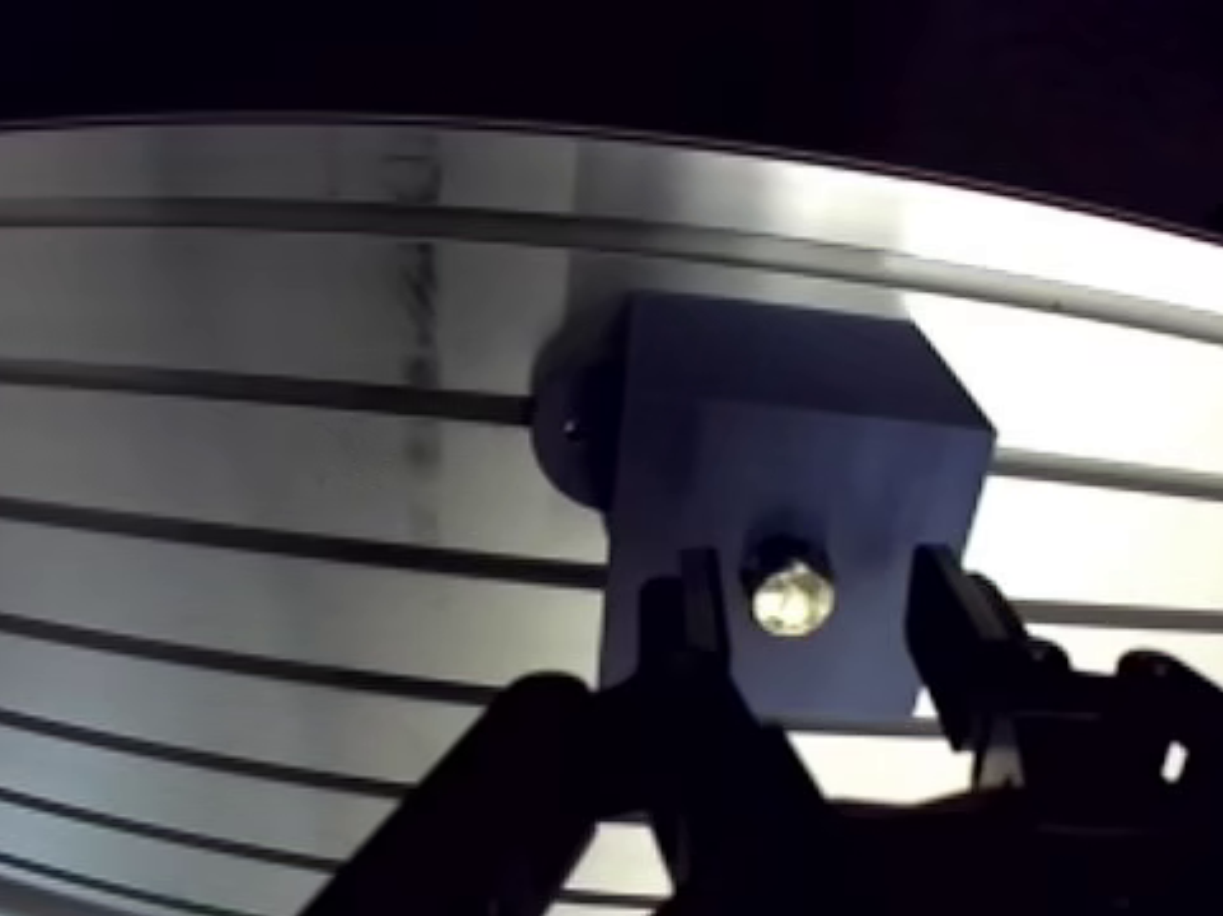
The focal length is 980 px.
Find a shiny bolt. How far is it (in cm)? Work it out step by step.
Pixel: (792, 594)
Edge pixels: (762, 624), (825, 577)
Size in pixels = √((825 - 762)² + (624 - 577)²) = 79 px
True size ≈ 1.6 cm
Distance from the camera = focal length × true size / size in pixels = 980 × 1.6 / 79 = 19.8 cm
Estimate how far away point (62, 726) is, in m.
0.326
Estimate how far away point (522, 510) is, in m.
0.274
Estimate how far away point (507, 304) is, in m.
0.246
